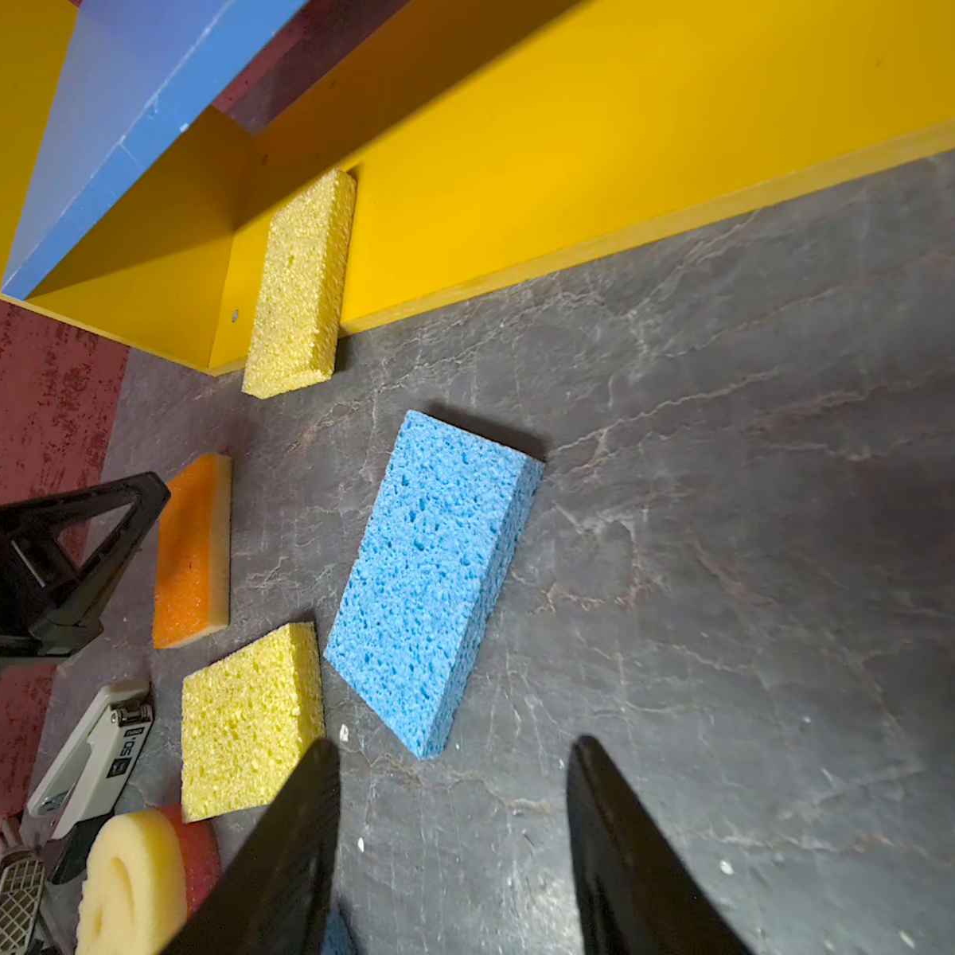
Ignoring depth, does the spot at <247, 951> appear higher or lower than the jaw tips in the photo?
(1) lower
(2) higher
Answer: (1)
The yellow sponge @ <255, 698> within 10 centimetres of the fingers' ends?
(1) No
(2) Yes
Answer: (1)
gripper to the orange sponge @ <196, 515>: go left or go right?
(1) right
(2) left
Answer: (2)
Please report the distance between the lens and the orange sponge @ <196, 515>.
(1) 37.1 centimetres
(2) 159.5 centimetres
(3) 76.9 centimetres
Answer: (1)
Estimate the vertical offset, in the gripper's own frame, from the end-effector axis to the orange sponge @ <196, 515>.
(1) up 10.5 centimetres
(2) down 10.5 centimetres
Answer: (2)
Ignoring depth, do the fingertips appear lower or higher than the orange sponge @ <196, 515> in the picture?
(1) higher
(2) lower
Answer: (2)
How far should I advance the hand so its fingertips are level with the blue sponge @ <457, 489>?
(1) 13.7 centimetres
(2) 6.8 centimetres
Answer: (1)
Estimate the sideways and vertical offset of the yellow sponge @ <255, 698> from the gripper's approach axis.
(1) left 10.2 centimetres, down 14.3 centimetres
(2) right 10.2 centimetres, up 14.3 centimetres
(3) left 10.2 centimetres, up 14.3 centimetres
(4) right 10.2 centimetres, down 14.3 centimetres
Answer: (1)
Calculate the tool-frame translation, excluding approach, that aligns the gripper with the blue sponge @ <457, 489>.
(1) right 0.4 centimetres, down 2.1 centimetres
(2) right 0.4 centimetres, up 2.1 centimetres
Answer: (1)
